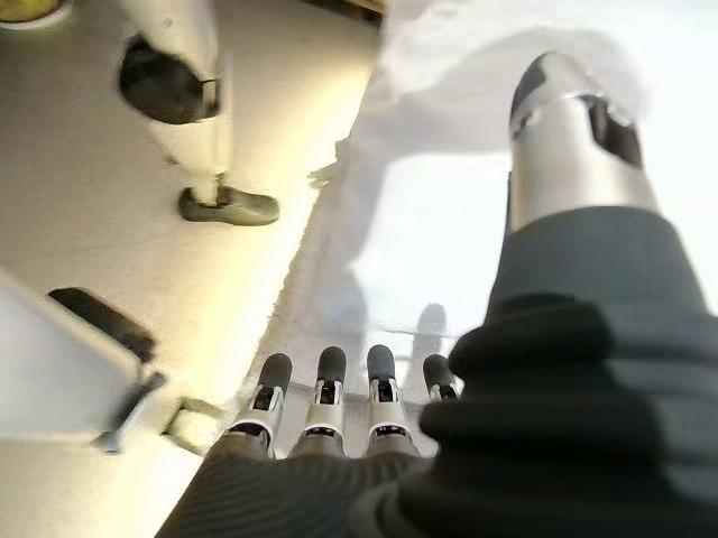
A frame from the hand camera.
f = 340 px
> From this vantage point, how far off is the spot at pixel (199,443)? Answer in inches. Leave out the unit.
19.8
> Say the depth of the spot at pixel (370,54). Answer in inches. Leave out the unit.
34.3
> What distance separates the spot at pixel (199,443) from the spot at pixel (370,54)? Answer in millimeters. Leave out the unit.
920
